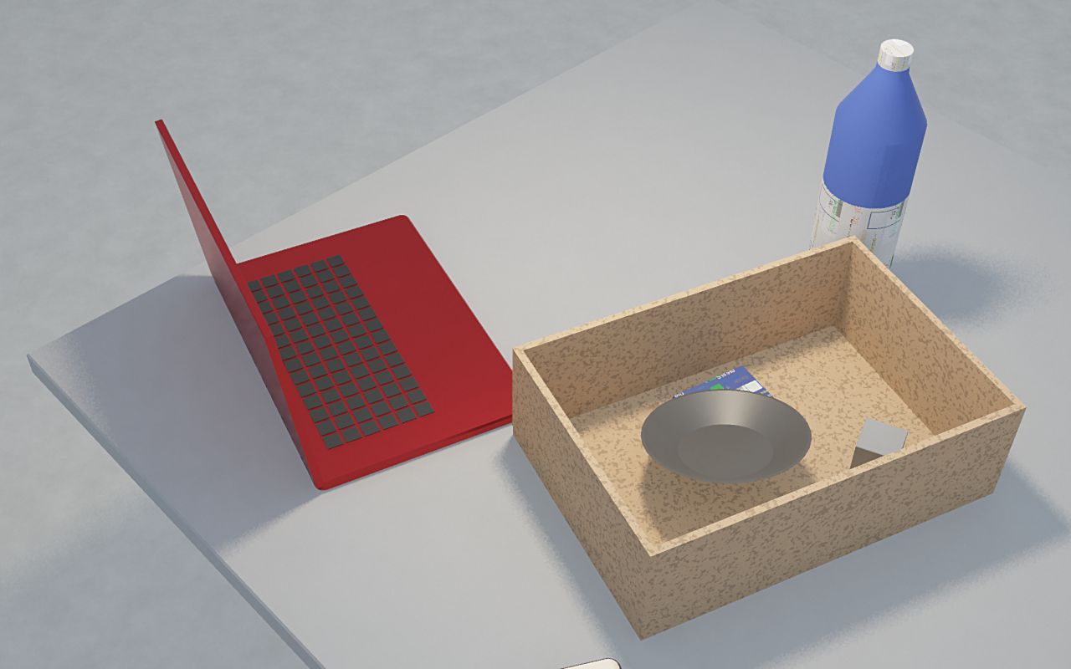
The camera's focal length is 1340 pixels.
Question: If you measured from the camera, would the plate at column 725, row 436 or the surface at column 232, row 233 be closer?
Answer: The plate at column 725, row 436 sits closer.

Question: Which one is closer up, the bottle at column 872, row 157 or the surface at column 714, row 274?
Answer: It looks like the bottle at column 872, row 157 is nearer.

Question: For this image, determine the depth of the laptop at column 358, row 342.
Answer: Around 1.39 m.

Question: camera to the surface at column 50, row 380 longer than camera to the surface at column 38, row 259?
Answer: No.

Question: How far away from the viewer does the surface at column 481, row 434 sit?
Answer: Estimated at 1.31 m.

Question: how far apart the bottle at column 872, row 157 and the plate at column 725, row 436
Answer: It comes to 0.30 m.

